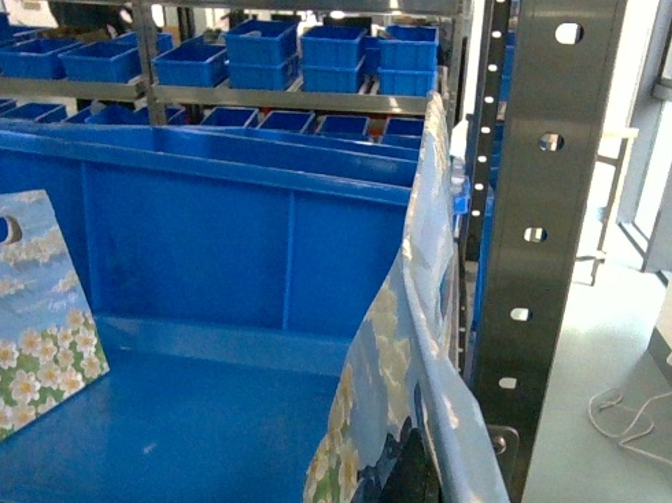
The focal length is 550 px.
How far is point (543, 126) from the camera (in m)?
0.274
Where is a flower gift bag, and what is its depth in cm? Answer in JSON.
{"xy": [17, 336], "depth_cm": 37.8}
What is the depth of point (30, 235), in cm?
39.8
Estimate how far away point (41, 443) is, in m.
0.366
